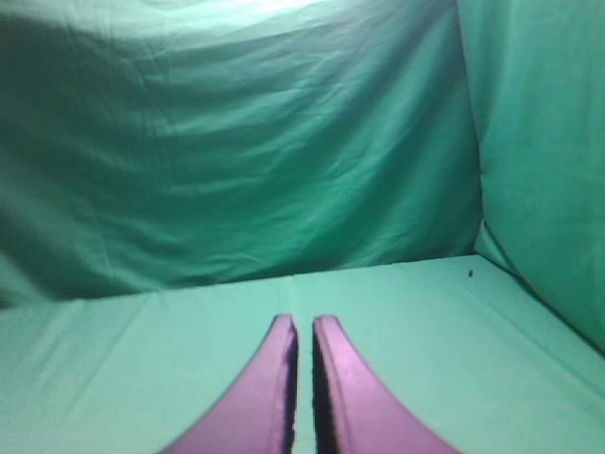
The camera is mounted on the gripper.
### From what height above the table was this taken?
Around 0.317 metres.

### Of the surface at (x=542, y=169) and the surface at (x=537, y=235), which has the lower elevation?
The surface at (x=537, y=235).

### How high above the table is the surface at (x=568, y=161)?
Around 0.186 metres.

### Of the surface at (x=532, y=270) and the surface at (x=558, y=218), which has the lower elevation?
The surface at (x=532, y=270).

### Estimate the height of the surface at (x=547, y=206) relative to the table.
Around 0.128 metres.

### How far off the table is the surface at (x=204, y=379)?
Around 0.000 metres.

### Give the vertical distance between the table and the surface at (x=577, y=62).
Around 0.283 metres.

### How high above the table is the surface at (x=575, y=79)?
Around 0.268 metres.

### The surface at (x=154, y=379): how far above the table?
Around 0.000 metres.

